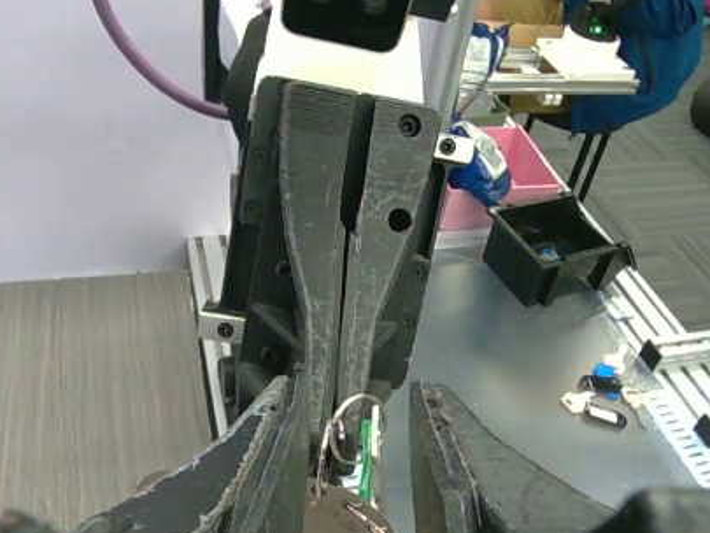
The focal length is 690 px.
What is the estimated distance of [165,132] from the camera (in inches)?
30.45

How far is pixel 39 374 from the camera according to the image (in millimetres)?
692

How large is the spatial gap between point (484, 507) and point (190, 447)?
0.61 metres

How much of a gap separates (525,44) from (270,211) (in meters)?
1.36

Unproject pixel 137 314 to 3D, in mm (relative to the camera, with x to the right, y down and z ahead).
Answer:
(-242, 55, 774)

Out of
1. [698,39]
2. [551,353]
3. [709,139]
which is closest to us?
[551,353]

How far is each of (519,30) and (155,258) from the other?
0.95 meters

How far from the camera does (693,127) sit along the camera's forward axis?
10.747 ft

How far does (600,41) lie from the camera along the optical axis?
1356mm

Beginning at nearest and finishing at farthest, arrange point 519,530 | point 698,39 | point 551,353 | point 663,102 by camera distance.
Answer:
point 519,530 < point 551,353 < point 698,39 < point 663,102

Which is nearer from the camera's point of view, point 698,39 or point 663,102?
point 698,39

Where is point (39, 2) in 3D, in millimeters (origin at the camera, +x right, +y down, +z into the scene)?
(-294, -245, 662)

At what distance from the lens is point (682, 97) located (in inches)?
138.73

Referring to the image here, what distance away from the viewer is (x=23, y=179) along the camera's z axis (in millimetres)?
759

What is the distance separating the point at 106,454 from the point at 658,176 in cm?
272.9

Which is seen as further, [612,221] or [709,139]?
[709,139]

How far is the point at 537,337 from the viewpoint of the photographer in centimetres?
81.6

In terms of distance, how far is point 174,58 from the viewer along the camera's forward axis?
2.385ft

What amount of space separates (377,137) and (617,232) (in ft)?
8.03

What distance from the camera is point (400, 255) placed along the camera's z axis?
212mm

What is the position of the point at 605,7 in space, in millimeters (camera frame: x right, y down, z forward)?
(480, -493, 1325)

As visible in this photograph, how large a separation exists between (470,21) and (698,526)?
2.616ft

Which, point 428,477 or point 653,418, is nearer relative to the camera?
point 428,477
